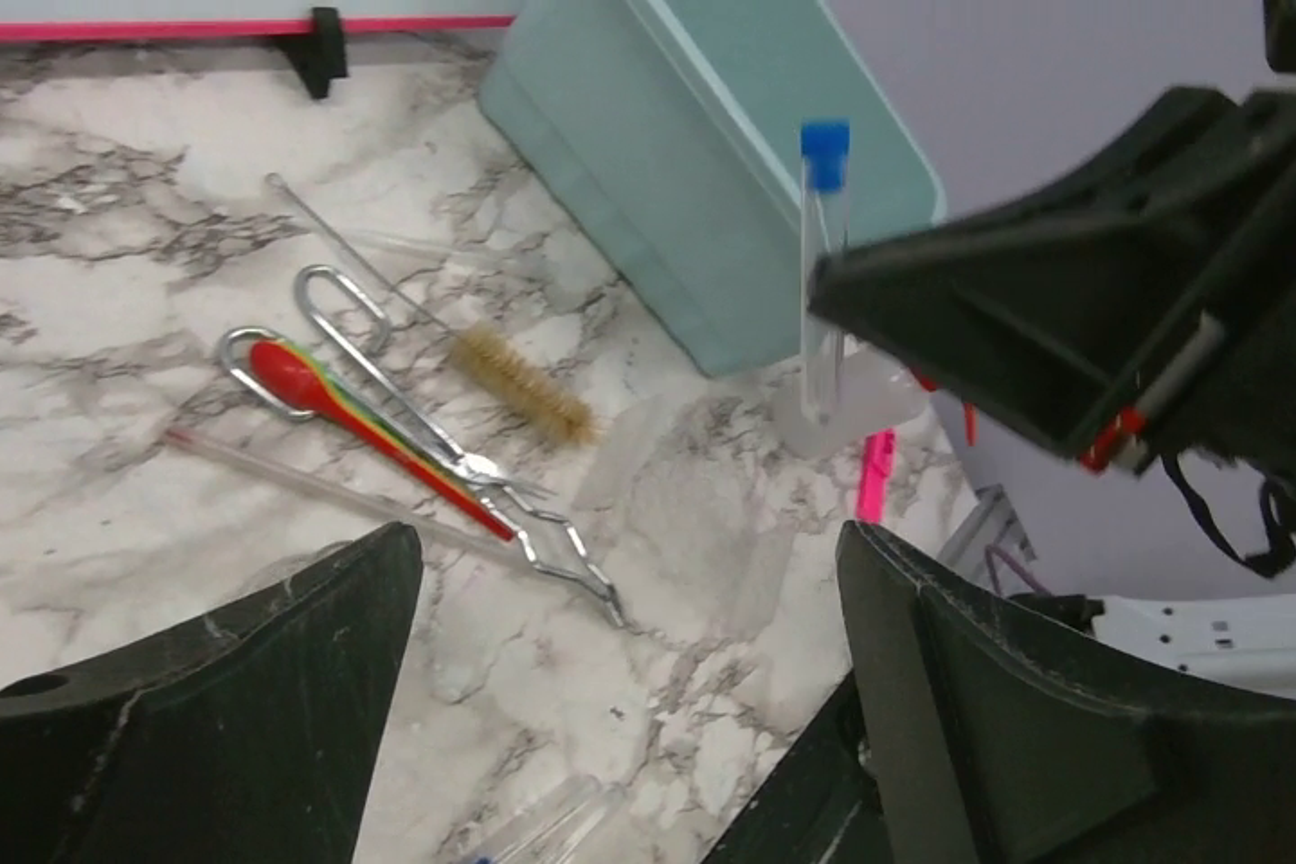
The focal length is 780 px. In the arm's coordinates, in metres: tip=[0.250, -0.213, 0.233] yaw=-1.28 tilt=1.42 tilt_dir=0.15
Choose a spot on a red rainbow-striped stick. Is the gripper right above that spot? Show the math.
Red rainbow-striped stick: at (366, 422)
Going straight down, the gripper lands at: (251, 695)
Offset right in the image ≈ 0.017 m
Offset up in the image ≈ 0.120 m
Image right, in the arm's axes = (cos(yaw), sin(yaw)) = (cos(-1.28), sin(-1.28)) = (0.287, -0.958)
Image up, in the arm's axes = (-sin(yaw), cos(yaw)) = (0.958, 0.287)
Move = offset right × image right + offset up × image up = 0.017 × (0.287, -0.958) + 0.120 × (0.958, 0.287) = (0.120, 0.018) m
New position = tip + move = (0.250, -0.213) + (0.120, 0.018) = (0.370, -0.195) m
Distance to move = √(0.120² + 0.018²) = 0.121 m
Lined up (within 0.02 m)? 0.121 ≥ 0.02, so no
